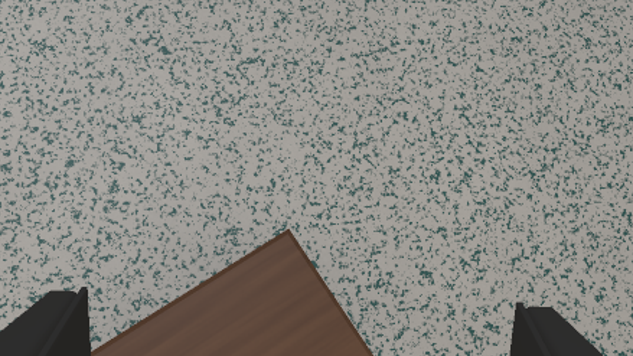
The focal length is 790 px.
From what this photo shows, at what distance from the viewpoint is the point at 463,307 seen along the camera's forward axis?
0.696 feet

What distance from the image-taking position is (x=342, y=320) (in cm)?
18.0

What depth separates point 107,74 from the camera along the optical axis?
0.22 metres

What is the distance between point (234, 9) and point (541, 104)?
3.74 inches

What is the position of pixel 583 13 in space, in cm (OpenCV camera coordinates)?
(8.4, -5.2, 24.8)

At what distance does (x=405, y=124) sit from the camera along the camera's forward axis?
0.23 m

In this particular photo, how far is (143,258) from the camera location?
0.665ft

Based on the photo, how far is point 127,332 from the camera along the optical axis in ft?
0.57

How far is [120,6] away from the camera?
0.732ft

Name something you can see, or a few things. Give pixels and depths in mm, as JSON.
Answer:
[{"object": "block", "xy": [231, 348], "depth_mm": 174}]

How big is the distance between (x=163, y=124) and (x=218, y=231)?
33 millimetres

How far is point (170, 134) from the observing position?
21.4cm

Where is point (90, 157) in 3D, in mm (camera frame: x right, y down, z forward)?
(-60, -5, 208)
